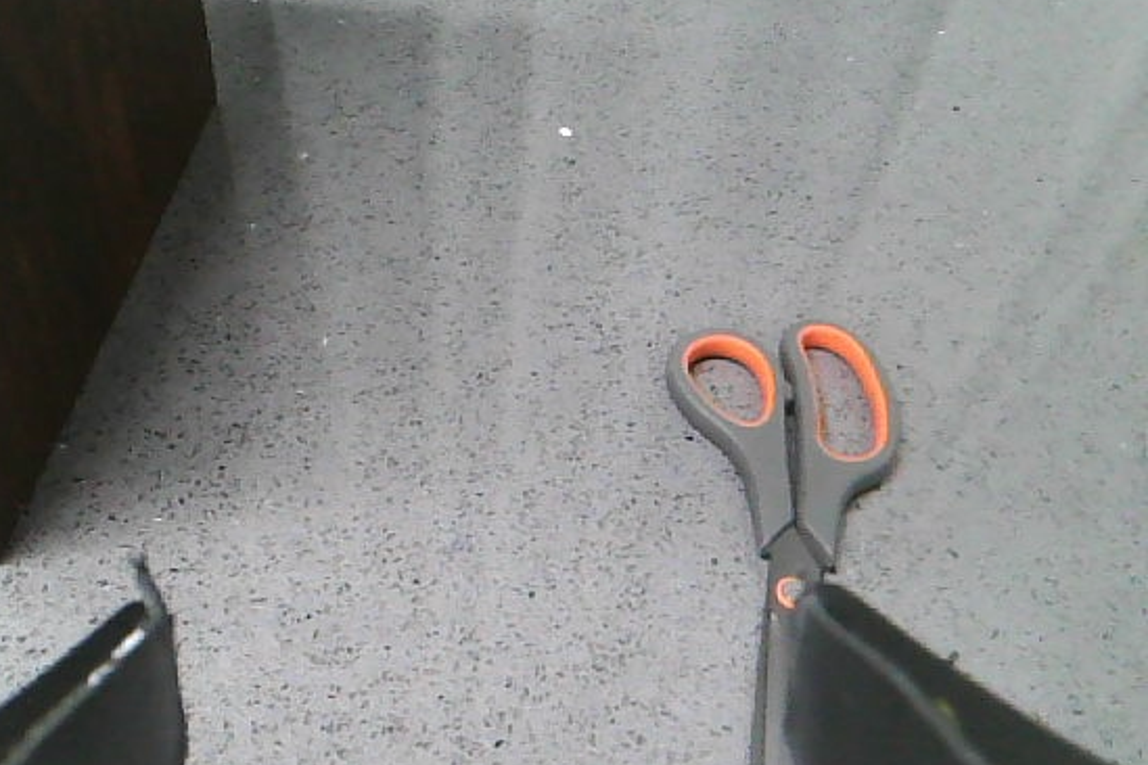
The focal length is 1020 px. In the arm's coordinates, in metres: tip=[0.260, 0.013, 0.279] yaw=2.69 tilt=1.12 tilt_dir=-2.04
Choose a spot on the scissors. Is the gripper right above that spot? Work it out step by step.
Scissors: at (801, 481)
Going straight down, the gripper lands: below the picture
Offset right in the picture ≈ 0.107 m
Offset up in the picture ≈ 0.145 m
Picture right, in the arm's axes = (cos(yaw), sin(yaw)) = (cos(2.69), sin(2.69)) = (-0.900, 0.436)
Picture up, in the arm's axes = (-sin(yaw), cos(yaw)) = (-0.436, -0.900)
Move = offset right × picture right + offset up × picture up = 0.107 × (-0.900, 0.436) + 0.145 × (-0.436, -0.900) = (-0.160, -0.084) m
Goal = tip + move = (0.260, 0.013) + (-0.160, -0.084) = (0.100, -0.071) m
Length of the move = √((-0.160)² + (-0.084)²) = 0.181 m
Lined up (within 0.02 m)? 0.181 ≥ 0.02, so no
